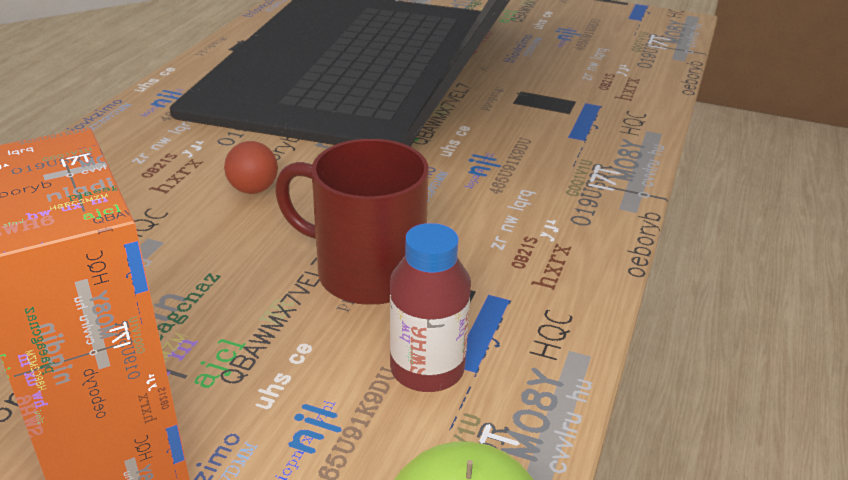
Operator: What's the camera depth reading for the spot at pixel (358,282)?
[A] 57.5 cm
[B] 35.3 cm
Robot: A
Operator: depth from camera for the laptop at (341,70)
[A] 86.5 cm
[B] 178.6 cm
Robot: A
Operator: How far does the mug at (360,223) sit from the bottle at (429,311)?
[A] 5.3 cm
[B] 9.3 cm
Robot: B
